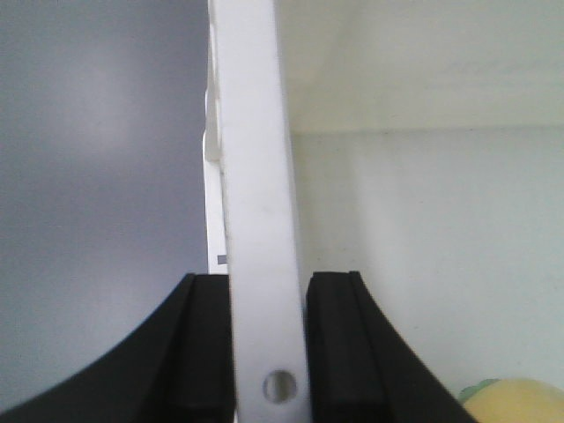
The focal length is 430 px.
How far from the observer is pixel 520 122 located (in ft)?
1.16

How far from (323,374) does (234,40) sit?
0.07 m

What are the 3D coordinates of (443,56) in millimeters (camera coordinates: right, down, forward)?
(94, -74, 241)

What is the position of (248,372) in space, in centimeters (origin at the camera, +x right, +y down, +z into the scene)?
(-0.4, 3.2, 7.8)

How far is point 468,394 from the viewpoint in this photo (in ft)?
0.95

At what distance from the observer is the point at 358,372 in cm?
7.5

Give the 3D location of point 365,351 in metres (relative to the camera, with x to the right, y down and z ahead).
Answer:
(0.017, 0.029, 0.080)

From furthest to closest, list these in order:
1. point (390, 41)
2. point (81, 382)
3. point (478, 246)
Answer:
point (478, 246) → point (390, 41) → point (81, 382)

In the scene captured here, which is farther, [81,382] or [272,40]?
[272,40]

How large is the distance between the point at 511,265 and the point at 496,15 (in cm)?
20.0

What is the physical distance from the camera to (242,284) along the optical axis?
8.4cm

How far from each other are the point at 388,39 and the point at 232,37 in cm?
13.6

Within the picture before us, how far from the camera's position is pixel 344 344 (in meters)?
0.08

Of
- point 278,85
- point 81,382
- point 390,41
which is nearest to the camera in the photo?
point 81,382

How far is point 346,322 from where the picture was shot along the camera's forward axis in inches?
3.45

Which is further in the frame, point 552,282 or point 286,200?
point 552,282

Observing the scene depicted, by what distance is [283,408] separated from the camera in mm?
78

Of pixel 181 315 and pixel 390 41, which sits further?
pixel 390 41

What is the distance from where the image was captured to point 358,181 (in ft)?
1.11

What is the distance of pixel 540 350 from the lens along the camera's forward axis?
0.32 metres

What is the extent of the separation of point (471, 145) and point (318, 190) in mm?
129

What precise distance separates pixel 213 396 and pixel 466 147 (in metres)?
0.33
